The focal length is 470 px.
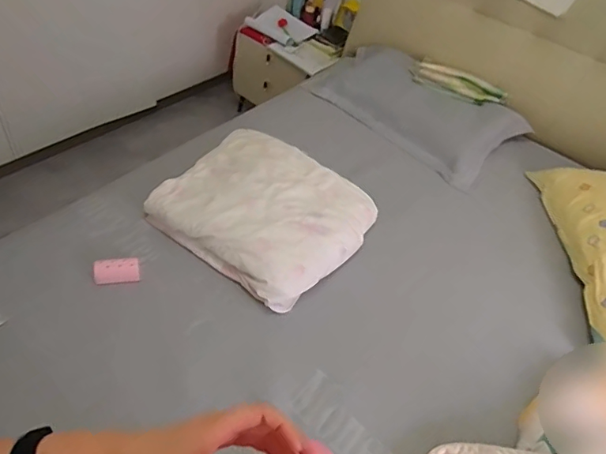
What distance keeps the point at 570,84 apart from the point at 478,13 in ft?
1.306

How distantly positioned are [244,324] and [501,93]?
123.6cm

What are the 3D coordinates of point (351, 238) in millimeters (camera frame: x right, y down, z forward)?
(123, 29, 1230)

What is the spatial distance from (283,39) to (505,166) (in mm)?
1061

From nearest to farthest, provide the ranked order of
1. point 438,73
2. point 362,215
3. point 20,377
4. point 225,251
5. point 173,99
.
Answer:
1. point 20,377
2. point 225,251
3. point 362,215
4. point 438,73
5. point 173,99

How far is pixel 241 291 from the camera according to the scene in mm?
1108

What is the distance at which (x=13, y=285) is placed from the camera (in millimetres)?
1003

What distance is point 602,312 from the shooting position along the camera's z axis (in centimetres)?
121.9

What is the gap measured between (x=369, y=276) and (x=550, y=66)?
101.7cm

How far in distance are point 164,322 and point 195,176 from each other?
0.401 m

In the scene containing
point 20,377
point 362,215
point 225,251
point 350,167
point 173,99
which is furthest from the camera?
point 173,99

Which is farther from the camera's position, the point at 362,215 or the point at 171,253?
the point at 362,215

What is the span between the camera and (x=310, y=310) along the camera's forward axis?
3.797 feet

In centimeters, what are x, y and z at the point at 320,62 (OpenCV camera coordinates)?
(7.4, -71.9, 207.9)

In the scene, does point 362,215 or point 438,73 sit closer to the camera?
point 362,215

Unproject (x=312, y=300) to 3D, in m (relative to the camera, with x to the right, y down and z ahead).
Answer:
(0.022, 0.183, 1.179)

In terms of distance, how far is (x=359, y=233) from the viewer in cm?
126.0

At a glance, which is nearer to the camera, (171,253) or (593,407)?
(593,407)

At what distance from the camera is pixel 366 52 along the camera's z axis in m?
1.910

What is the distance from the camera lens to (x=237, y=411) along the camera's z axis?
0.383 m

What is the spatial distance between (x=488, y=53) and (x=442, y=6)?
0.821 feet

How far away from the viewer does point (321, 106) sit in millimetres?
1651

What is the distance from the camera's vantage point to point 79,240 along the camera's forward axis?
1126 millimetres
